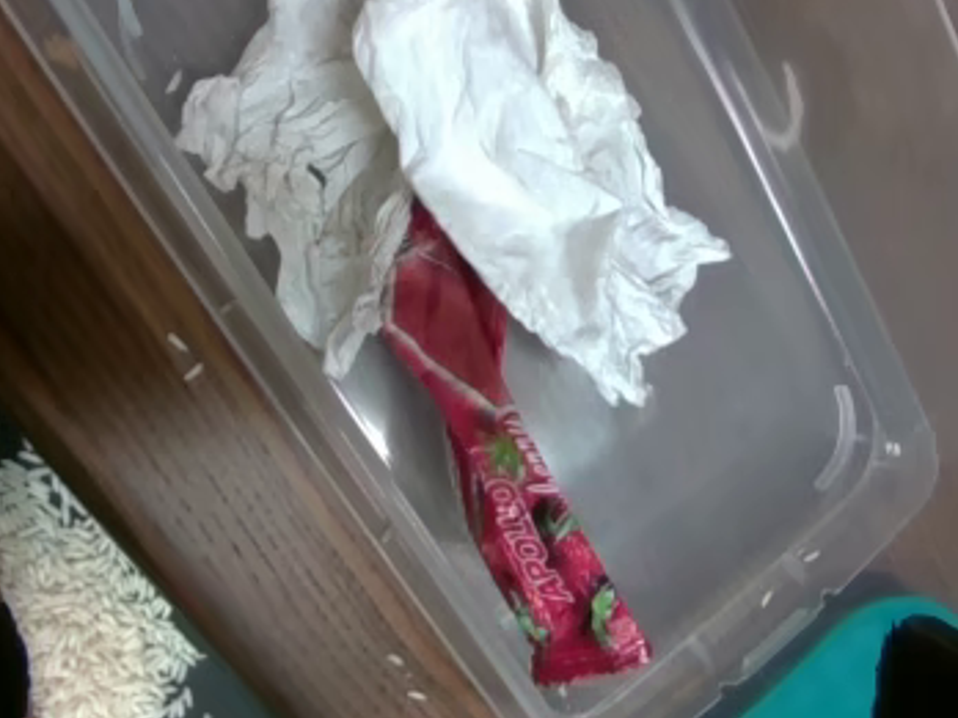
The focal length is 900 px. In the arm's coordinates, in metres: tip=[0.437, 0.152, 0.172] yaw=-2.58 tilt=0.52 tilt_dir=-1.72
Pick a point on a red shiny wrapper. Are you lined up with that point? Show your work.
Red shiny wrapper: pixel (447, 314)
Spot straight below the gripper: (248, 411)
Error right in the picture ≈ 0.050 m
Error up in the picture ≈ 0.029 m
Picture right, in the arm's axes = (cos(yaw), sin(yaw)) = (cos(-2.58), sin(-2.58)) = (-0.846, -0.533)
Picture up, in the arm's axes = (-sin(yaw), cos(yaw)) = (0.533, -0.846)
Move = error right · picture right + error up · picture up = 0.050 · (-0.846, -0.533) + 0.029 · (0.533, -0.846) = (-0.027, -0.051) m
Goal = tip + move = (0.437, 0.152) + (-0.027, -0.051) = (0.410, 0.101) m
Length of the move = √((-0.027)² + (-0.051)²) = 0.058 m
Lined up (within 0.02 m)? 0.058 ≥ 0.02, so no
